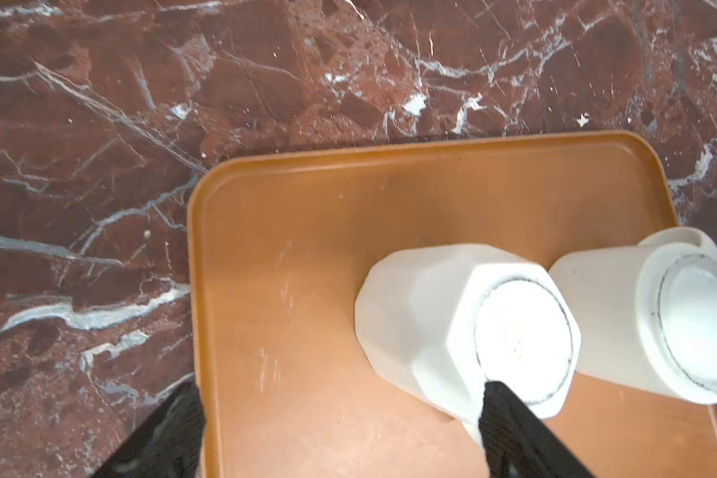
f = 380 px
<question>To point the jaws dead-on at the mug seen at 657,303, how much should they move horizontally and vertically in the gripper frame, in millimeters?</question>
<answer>The sideways and vertical offset from the gripper's axis to the mug seen at 657,303 is 176 millimeters to the right and 59 millimeters down.</answer>
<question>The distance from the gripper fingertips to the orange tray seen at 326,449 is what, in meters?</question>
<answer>Distance is 0.169 meters.</answer>
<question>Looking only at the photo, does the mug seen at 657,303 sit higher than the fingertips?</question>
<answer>Yes.</answer>
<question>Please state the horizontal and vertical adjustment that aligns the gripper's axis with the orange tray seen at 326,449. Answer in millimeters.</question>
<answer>You'd move 7 millimeters to the left and 149 millimeters down.</answer>
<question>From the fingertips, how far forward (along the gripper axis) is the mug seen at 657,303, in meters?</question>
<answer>Around 0.096 meters forward.</answer>
